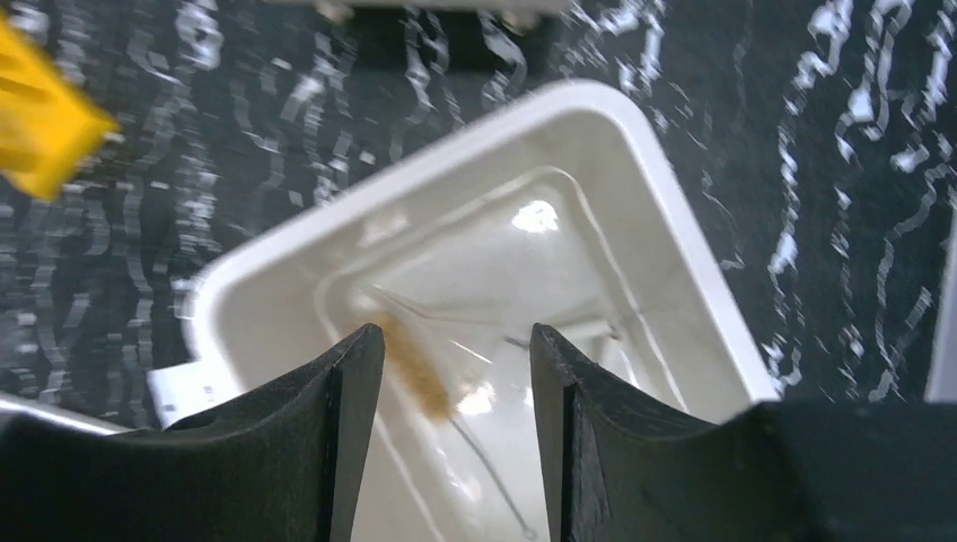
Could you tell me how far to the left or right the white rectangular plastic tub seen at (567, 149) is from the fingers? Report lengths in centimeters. right: 5.6 cm
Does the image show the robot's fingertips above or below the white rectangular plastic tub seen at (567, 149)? below
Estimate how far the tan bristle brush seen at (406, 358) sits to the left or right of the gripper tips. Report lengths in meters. left: 0.042 m
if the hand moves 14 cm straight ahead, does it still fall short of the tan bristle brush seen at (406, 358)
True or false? false
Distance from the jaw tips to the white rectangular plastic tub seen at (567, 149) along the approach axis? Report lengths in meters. 0.133 m
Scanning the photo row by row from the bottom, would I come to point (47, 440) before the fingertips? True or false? true
